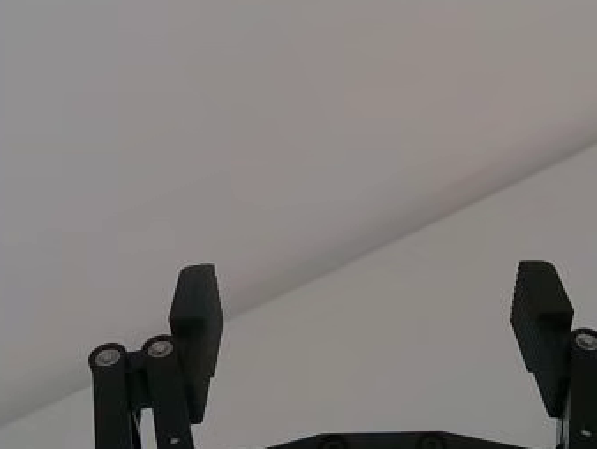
Is the surface at column 278, row 204 more than 91 cm from where the picture was taken? True or false?
=> false
Depth estimate for the surface at column 504, row 46, please. No need to be exact.
=> roughly 41 cm
please estimate depth for the surface at column 424, row 225
No need to be exact.
=> roughly 45 cm
Camera-to-surface at column 587, row 16 range? No need to be exact.
=> roughly 41 cm
